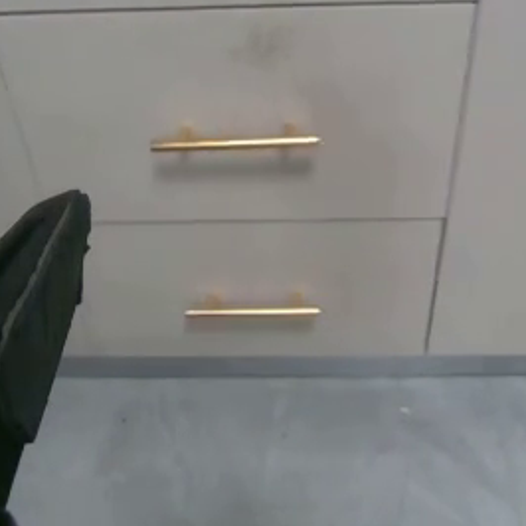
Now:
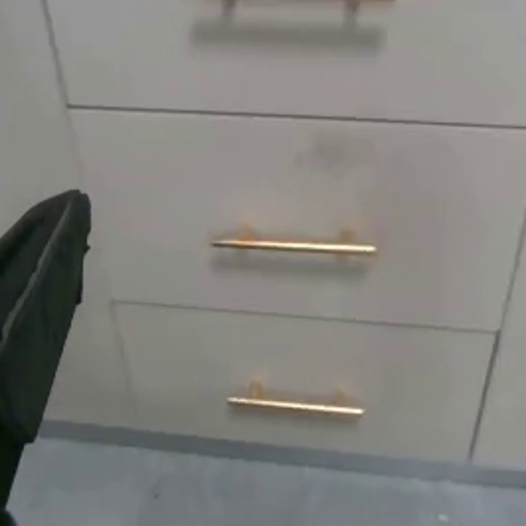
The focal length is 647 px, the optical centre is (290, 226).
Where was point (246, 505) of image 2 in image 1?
[214, 418]
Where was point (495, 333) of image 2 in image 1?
[441, 219]
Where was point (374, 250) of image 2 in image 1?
[317, 140]
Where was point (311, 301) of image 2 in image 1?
[259, 204]
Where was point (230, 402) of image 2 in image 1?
[187, 315]
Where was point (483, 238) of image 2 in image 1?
[423, 122]
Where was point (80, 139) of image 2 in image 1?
[2, 49]
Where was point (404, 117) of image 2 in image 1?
out of view
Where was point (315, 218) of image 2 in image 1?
[255, 115]
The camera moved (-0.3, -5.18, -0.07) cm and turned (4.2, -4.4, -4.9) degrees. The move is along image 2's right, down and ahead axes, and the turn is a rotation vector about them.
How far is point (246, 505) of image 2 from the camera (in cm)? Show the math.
Match in image 1: (214, 418)
Lens distortion: small
With the camera's turn undone = (214, 418) rotated by (-4.2, 4.4, 4.9) degrees = (244, 464)
Shift in y = 464 − 505 = -41 px
Pixels from centre = 464 − 226 = 238 px
Depth = (focal length × move down − pixels from centre × move ahead) / shift = (647 × (-5.18) − 238 × (-0.07)) / (-41) = (-3351.46 − (-16.66)) / (-41) = -3334.8 / (-41) = 81.3 cm
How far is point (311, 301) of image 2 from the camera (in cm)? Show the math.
Match in image 1: (259, 204)
Lens distortion: small
With the camera's turn undone = (259, 204) rotated by (-4.2, 4.4, 4.9) degrees = (309, 251)
Shift in y = 251 − 301 = -50 px
Pixels from centre = 251 − 226 = 25 px
Depth = (focal length × move down − pixels from centre × move ahead) / shift = (647 × (-5.18) − 25 × (-0.07)) / (-50) = (-3351.46 − (-1.75)) / (-50) = -3349.71 / (-50) = 67.0 cm
